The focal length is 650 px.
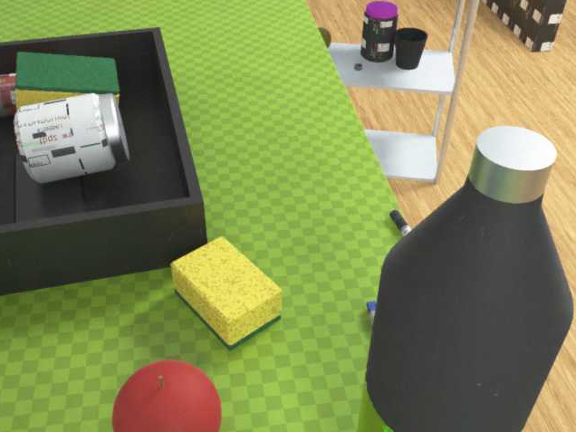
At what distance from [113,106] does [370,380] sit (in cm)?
45.3

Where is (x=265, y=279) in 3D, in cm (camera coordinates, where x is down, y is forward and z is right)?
(5.6, 56.8, -1.9)

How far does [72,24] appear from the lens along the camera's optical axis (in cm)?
104.4

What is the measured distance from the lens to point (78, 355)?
0.55 metres

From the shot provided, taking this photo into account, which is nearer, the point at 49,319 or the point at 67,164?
the point at 49,319

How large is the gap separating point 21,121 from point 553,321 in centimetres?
56.2

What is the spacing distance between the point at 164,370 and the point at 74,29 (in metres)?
0.75

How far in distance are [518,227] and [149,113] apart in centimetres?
65.7

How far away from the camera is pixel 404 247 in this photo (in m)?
0.30

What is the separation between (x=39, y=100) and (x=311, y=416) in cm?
47.5

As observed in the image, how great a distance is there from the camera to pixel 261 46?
995 millimetres

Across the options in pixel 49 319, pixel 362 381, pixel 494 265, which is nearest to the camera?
pixel 494 265

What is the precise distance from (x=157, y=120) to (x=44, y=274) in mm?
293

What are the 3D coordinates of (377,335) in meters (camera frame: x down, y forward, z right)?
(0.059, 0.317, 0.044)

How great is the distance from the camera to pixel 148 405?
437 mm

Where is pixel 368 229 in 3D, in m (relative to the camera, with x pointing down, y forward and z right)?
(0.014, 0.680, 0.084)

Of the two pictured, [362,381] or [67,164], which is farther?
[67,164]

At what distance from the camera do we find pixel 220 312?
540 millimetres

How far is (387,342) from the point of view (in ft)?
1.00

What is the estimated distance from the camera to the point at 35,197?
0.69m

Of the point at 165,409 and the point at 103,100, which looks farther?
the point at 103,100

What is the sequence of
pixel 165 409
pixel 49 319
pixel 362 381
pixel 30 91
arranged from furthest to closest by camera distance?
pixel 30 91, pixel 49 319, pixel 362 381, pixel 165 409

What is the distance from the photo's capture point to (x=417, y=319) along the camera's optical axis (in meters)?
0.28
